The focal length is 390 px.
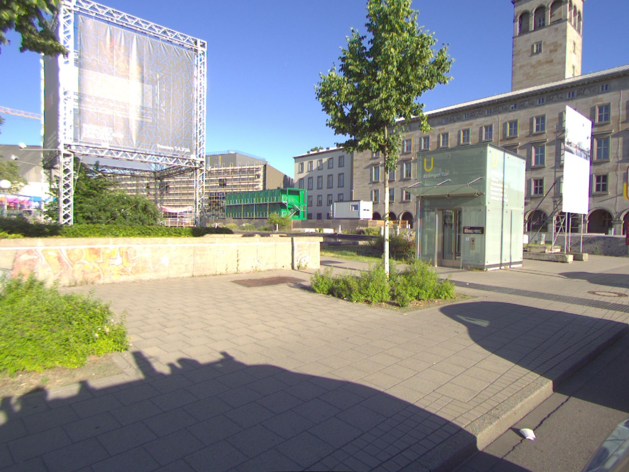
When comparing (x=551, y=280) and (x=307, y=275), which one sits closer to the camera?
(x=307, y=275)

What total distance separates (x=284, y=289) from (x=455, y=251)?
8.77 meters

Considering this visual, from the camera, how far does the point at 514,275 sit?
38.0 feet

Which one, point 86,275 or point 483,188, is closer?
point 86,275

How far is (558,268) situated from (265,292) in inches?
464

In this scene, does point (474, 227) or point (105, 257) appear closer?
point (105, 257)

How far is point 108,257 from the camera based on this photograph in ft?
27.0

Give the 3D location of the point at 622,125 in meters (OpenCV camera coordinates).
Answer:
(36.57, -12.61, 46.01)

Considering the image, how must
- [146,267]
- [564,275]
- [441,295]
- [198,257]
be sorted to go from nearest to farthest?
[441,295] < [146,267] < [198,257] < [564,275]

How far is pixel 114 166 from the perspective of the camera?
18.9 meters

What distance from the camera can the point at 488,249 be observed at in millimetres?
13224

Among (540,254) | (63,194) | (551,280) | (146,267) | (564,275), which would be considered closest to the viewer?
(146,267)

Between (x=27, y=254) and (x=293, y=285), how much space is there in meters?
5.11

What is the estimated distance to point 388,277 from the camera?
8.46m

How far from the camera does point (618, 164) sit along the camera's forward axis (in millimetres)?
46274

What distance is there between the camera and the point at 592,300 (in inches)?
311

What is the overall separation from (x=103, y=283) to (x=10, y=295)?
11.7ft

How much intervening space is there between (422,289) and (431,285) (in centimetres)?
22

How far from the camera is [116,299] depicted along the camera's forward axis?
6.57 metres

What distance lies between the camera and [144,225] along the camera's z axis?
14.1 metres

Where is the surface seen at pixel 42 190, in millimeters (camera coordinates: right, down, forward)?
(-11769, -1889, 16916)

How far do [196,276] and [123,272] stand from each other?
5.19ft

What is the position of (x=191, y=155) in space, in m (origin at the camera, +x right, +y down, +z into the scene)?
(-4.75, -3.00, 15.07)
